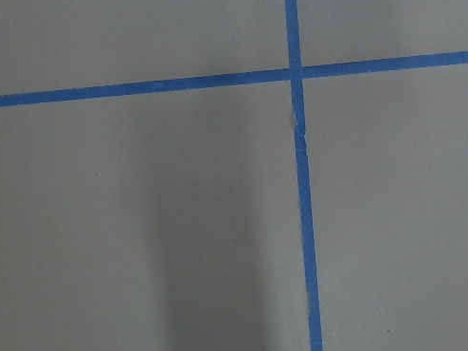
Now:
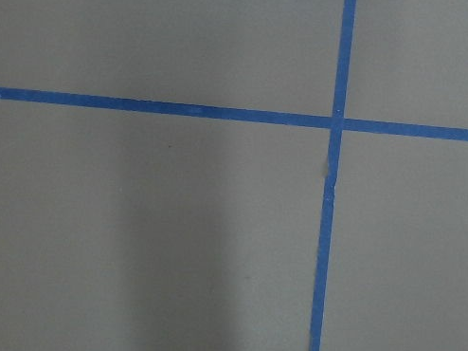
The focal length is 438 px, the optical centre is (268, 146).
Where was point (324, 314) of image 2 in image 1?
[317, 267]
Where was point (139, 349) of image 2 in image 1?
[141, 330]
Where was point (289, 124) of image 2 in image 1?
[249, 83]
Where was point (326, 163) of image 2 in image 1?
[292, 114]
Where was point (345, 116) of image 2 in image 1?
[302, 64]
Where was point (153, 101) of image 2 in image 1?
[118, 84]
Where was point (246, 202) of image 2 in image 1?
[221, 166]
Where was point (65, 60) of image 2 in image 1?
[33, 61]
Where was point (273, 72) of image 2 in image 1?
[225, 36]
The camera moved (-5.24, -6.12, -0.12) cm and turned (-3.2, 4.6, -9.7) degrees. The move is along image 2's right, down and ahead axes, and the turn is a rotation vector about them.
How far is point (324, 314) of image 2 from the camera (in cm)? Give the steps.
Same point in image 1: (317, 267)
Lens distortion: small
Corrected for the turn = (317, 267) rotated by (3.2, -4.6, 9.7) degrees = (263, 244)
Parallax in y = 244 - 314 = -70 px
Pixels from centre = 244 - 146 = 98 px
Depth = (focal length * move down - pixels from centre * move ahead) / parallax = (438 * (-6.12) - 98 * (-0.12)) / (-70) = (-2680.56 - (-11.76)) / (-70) = -2668.8 / (-70) = 38.1 cm
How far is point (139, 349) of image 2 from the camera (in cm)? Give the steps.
Same point in image 1: (141, 330)
Lens distortion: small
Corrected for the turn = (141, 330) rotated by (3.2, -4.6, 9.7) degrees = (77, 280)
Parallax in y = 280 - 349 = -69 px
Pixels from centre = 280 - 146 = 134 px
Depth = (focal length * move down - pixels from centre * move ahead) / parallax = (438 * (-6.12) - 134 * (-0.12)) / (-69) = (-2680.56 - (-16.08)) / (-69) = -2664.48 / (-69) = 38.6 cm
